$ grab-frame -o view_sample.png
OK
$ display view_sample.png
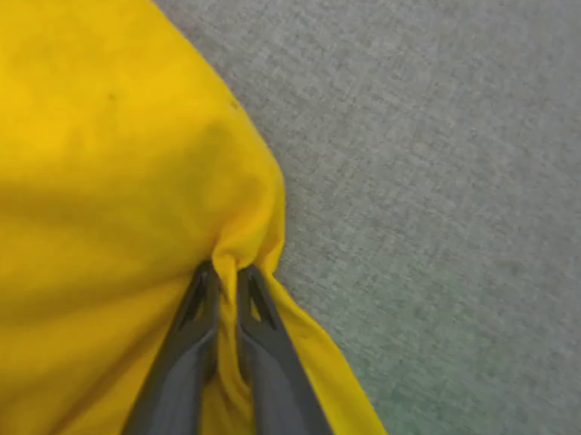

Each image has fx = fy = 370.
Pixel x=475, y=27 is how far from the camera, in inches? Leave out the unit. 5.5
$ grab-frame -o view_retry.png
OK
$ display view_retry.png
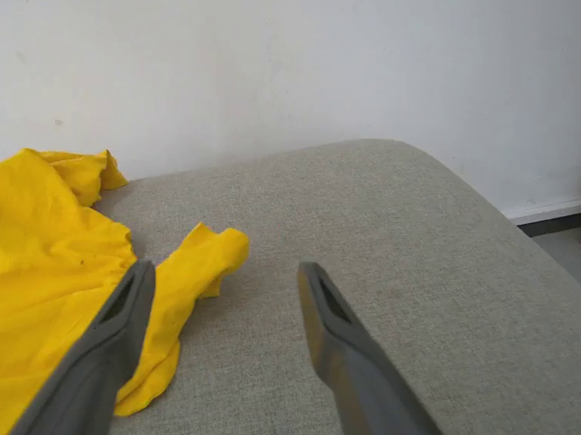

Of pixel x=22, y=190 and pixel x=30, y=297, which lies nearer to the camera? pixel x=30, y=297
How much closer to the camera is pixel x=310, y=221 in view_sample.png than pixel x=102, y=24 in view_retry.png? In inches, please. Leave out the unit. 11.7
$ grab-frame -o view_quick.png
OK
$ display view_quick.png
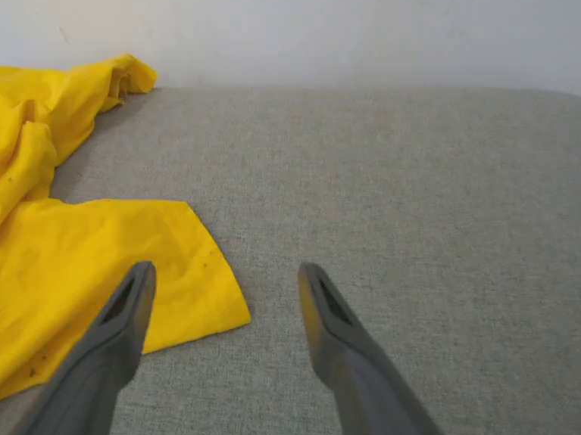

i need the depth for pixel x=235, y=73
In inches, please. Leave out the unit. 17.5
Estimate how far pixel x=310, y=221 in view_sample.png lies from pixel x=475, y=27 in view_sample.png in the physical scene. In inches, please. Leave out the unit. 3.8
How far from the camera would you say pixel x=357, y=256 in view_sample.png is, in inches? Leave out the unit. 4.3
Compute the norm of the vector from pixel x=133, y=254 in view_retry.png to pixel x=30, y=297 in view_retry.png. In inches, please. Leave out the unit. 3.2
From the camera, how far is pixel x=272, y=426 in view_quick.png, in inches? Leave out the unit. 6.5
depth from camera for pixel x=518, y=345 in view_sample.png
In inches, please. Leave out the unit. 4.7
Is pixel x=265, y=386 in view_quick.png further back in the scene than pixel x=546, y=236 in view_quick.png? No.
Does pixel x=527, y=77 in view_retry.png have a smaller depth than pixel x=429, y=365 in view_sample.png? No.
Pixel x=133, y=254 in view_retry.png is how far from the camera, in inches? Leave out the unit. 11.3
